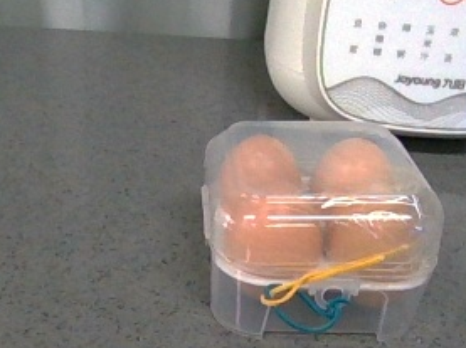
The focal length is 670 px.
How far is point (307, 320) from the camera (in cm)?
30.1
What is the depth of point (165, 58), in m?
0.643
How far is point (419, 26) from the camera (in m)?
0.426
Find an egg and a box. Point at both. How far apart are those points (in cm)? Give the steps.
Egg: pixel (271, 241), depth ≈ 28.1 cm
Box: pixel (323, 216), depth ≈ 28.3 cm
Offset across the image ≈ 2.5 cm
Depth offset = 28.3 − 28.1 = 0.2 cm
Distance = √(offset across the image² + depth offset²) = √(2.5² + 0.2²) = 2.5 cm
